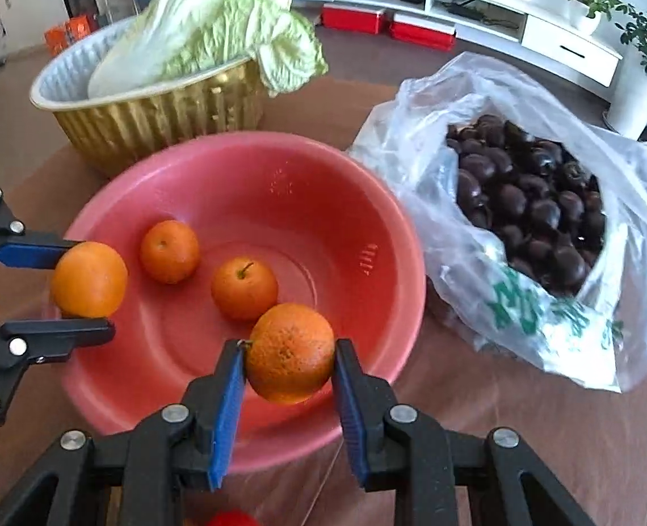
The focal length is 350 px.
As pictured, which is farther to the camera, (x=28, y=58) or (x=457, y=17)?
(x=28, y=58)

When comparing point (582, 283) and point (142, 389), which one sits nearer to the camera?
point (142, 389)

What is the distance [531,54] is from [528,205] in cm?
189.9

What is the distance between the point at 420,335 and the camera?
0.198 meters

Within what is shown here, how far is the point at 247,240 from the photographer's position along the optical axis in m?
0.231

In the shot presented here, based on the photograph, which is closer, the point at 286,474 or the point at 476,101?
the point at 286,474

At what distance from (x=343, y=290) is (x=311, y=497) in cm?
11.6

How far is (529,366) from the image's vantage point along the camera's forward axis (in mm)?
185

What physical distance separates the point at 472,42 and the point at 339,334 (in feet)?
6.806

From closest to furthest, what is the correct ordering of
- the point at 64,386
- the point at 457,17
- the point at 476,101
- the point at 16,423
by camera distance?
the point at 64,386 < the point at 16,423 < the point at 476,101 < the point at 457,17

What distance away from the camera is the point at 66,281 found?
0.122 m

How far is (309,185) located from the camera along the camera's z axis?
0.212 metres

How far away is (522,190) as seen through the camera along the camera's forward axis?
22.3 centimetres

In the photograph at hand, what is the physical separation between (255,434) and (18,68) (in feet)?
13.180

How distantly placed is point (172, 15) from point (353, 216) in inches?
7.37

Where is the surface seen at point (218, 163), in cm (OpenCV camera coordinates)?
(-6.7, -6.4, 21.1)

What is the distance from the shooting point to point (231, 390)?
0.302ft

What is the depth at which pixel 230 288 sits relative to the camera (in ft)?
0.594

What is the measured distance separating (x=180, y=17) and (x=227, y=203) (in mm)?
140

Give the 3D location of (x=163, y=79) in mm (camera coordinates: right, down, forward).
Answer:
(-111, -132, 204)

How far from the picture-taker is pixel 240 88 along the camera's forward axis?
0.790 ft

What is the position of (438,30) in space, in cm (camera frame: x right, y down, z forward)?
(64.6, -121.7, 146.9)

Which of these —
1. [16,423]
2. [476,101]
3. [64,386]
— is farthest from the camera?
[476,101]
